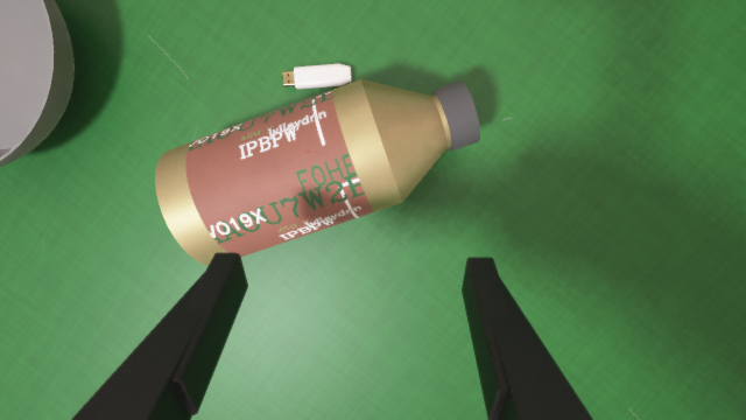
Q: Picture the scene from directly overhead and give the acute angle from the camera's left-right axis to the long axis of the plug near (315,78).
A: 3 degrees
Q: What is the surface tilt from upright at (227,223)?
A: 64 degrees
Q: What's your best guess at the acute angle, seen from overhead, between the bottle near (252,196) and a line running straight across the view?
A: 19 degrees
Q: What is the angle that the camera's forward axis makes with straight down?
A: 6 degrees
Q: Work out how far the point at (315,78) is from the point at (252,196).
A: 8 cm
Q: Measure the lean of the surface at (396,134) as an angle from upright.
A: 58 degrees
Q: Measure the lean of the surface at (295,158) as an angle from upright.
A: 85 degrees
